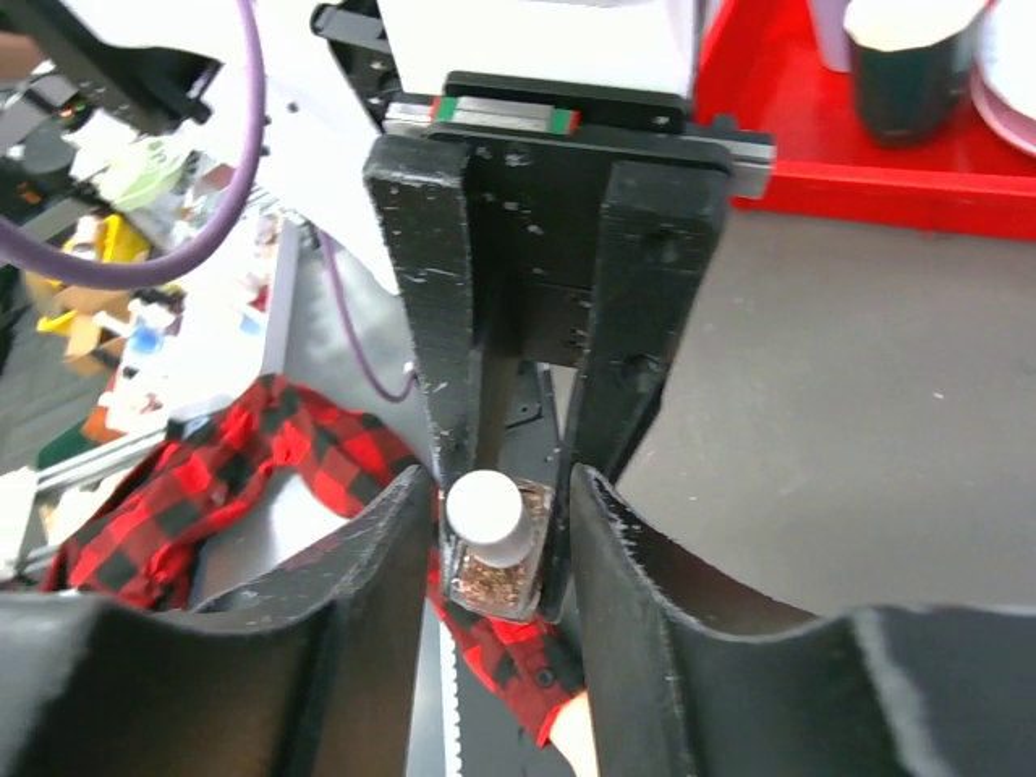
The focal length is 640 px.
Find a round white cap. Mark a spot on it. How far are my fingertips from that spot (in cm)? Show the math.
Where the fingertips would meet: at (502, 480), depth: about 14.9 cm
Round white cap: at (488, 517), depth: about 12.8 cm
Forward = object depth - fingertip depth = 12.8 - 14.9 = -2.1 cm
Right of the fingertips: about -0.2 cm
Down from the fingertips: about 0.5 cm
Distance = sqrt(forward^2 + right^2 + down^2) = sqrt((-2.1)^2 + (-0.2)^2 + 0.5^2) = 2.2 cm
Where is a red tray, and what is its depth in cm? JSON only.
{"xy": [962, 182], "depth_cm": 41.2}
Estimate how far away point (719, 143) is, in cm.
12.0
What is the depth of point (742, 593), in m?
0.079
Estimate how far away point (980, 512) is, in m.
0.404
